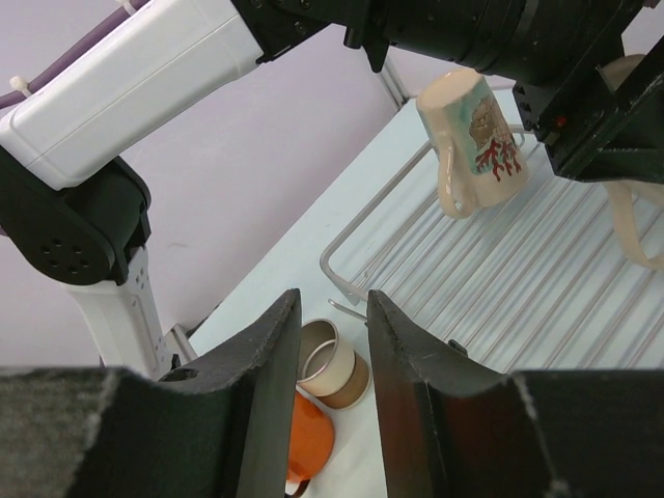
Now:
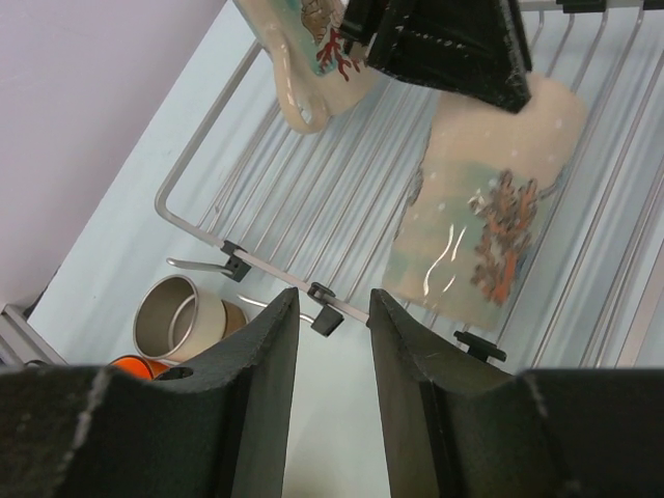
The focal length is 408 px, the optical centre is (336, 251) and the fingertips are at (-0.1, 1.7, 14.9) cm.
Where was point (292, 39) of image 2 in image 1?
[458, 144]
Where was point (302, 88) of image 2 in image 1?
[459, 182]
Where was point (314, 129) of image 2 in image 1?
[463, 215]
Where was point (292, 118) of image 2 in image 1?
[446, 205]
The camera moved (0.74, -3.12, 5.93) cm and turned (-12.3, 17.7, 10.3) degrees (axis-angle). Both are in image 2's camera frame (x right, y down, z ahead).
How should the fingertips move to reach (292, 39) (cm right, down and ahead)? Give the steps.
Same point in image 1: (458, 144)
Lens distortion: small, but the shift is too small to rely on once the turn is undone
Depth by eye ≈ 33.1 cm
Right of the camera ≈ -3.7 cm
Down from the camera ≈ -17.4 cm
From the fingertips = (right, down, depth) - fingertips = (-3.7, -17.4, 33.1) - (-0.1, 1.7, 14.9) = (-3.6, -19.1, 18.2) cm
If I closed now, would that point be between the fingertips? no
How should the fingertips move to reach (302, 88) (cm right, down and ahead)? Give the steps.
Same point in image 1: (459, 182)
Lens distortion: small, but the shift is too small to rely on once the turn is undone
Depth by eye ≈ 36.1 cm
Right of the camera = (x - centre x) × depth / focal length = (302 - 336) × 36.1 / 408 = -3.0 cm
Down from the camera = (y - centre y) × depth / focal length = (88 - 251) × 36.1 / 408 = -14.4 cm
From the fingertips = (right, down, depth) - fingertips = (-3.0, -14.4, 36.1) - (-0.1, 1.7, 14.9) = (-2.9, -16.1, 21.2) cm
If I closed now, would that point be between the fingertips? no
